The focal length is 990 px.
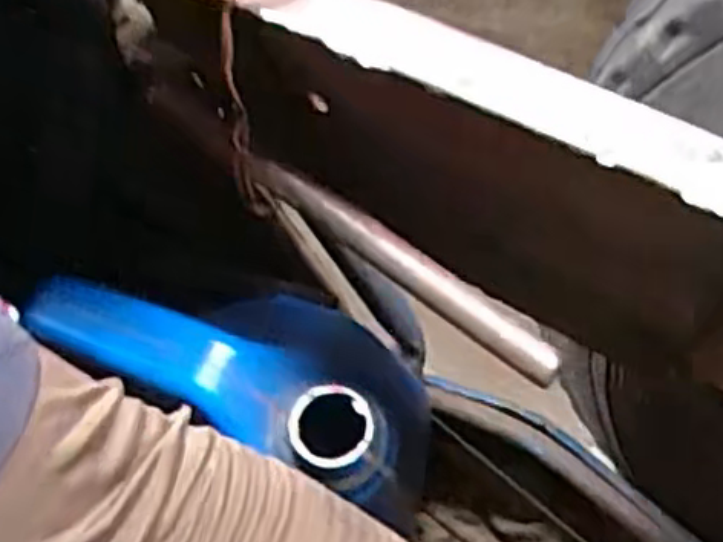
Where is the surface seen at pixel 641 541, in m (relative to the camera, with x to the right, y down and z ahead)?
(0.172, 0.166, 0.600)

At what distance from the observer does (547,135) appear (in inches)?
12.20

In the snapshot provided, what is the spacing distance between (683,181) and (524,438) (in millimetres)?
341

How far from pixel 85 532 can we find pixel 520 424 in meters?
0.391

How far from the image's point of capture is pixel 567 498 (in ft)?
2.038

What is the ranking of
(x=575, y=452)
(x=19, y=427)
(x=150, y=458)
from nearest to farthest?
(x=19, y=427) → (x=150, y=458) → (x=575, y=452)

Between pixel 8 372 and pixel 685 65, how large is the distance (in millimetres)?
246

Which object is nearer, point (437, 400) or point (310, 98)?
point (310, 98)

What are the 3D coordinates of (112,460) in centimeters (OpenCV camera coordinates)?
(-6.9, 5.2, 27.7)

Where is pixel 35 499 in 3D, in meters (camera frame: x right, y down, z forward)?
(-0.082, 0.058, 0.255)

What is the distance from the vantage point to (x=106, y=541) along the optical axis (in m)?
0.269

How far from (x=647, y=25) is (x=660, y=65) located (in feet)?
0.072

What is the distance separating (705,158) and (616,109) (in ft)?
0.104

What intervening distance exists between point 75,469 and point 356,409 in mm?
196

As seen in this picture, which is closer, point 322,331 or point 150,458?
point 150,458

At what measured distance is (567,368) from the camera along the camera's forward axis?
594 millimetres

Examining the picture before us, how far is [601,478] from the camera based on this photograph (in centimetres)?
59.8

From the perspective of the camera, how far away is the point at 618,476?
1.974 ft

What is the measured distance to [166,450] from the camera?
289mm

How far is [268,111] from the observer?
42.7 centimetres

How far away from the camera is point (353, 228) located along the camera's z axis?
0.378 metres

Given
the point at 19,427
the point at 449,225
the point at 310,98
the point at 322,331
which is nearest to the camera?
the point at 19,427

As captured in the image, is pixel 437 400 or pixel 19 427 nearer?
pixel 19 427
